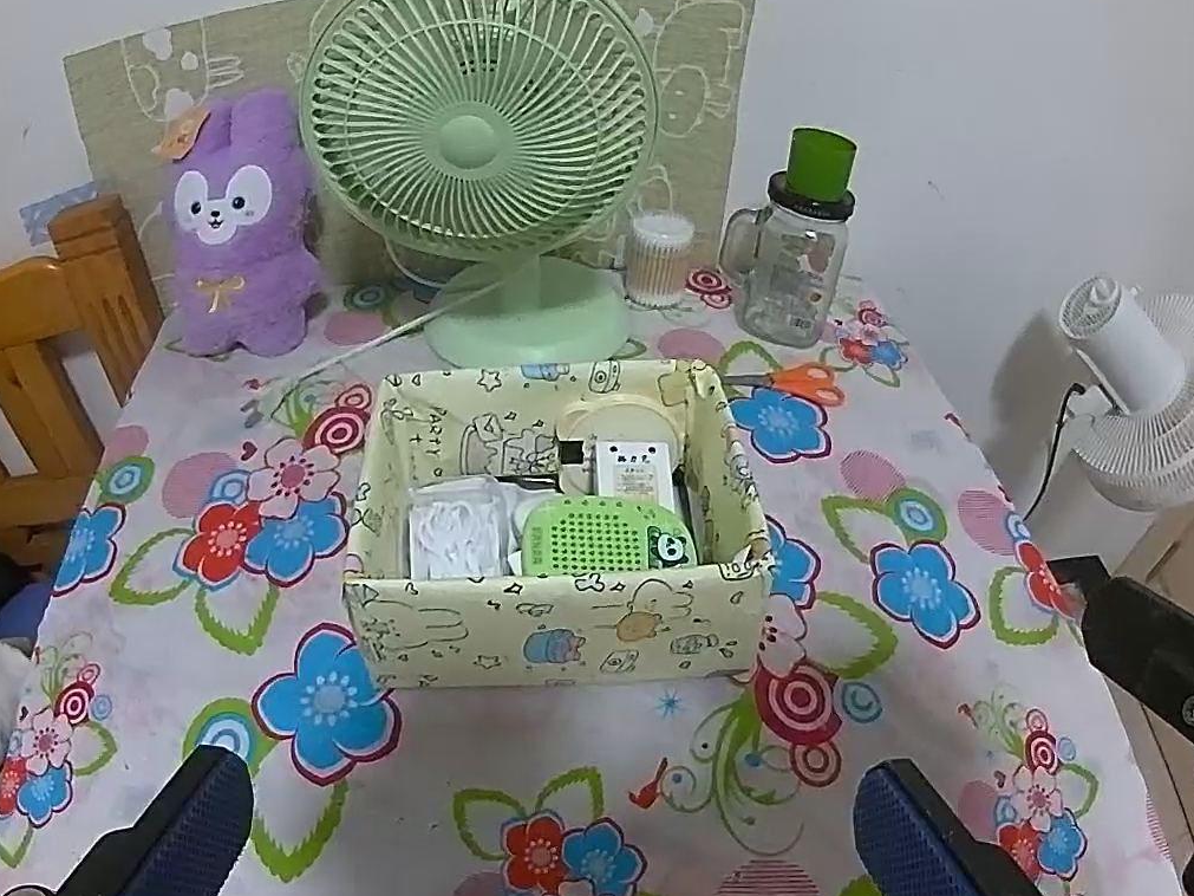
Prompt: Suppose the green desk fan near column 478, row 101 is rotated so it points at the cotton-swab jar near column 661, row 234. Does it then point left or right in the camera's view?
Response: right

Prompt: If the green desk fan near column 478, row 101 were in the middle of the frame, which direction, right or left, would the camera turn to put the purple plush rabbit near column 242, row 186 there instead?
Response: left

Prompt: Would the green desk fan near column 478, row 101 take up less of the picture if it were relocated to the cotton-swab jar near column 661, row 234's position?
Response: yes

